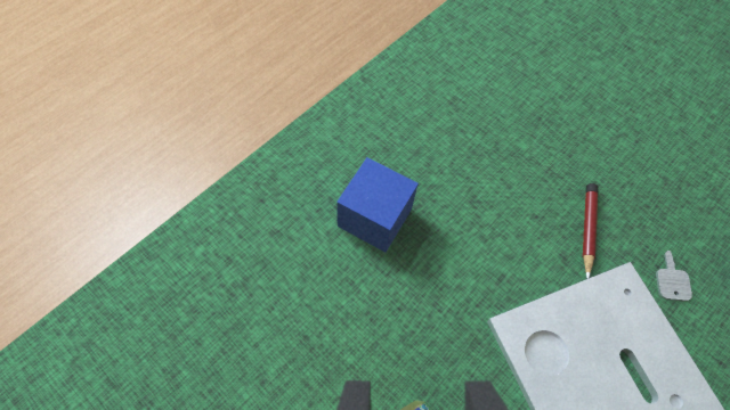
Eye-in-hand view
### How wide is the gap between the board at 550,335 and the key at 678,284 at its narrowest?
0.013 m

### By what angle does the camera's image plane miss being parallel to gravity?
64°

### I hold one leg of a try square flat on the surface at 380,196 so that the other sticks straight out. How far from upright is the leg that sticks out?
0°

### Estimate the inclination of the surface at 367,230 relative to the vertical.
0°

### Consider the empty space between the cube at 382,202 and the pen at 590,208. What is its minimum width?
0.156 m

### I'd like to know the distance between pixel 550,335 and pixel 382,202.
0.178 m

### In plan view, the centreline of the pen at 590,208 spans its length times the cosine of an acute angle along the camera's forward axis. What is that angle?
8°

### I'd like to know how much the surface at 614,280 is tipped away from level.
0°

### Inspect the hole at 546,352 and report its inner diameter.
0.036 m

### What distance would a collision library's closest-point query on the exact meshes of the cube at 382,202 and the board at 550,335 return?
0.104 m

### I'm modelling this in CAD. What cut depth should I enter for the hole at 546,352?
0.006 m

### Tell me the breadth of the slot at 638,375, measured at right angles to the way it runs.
0.012 m

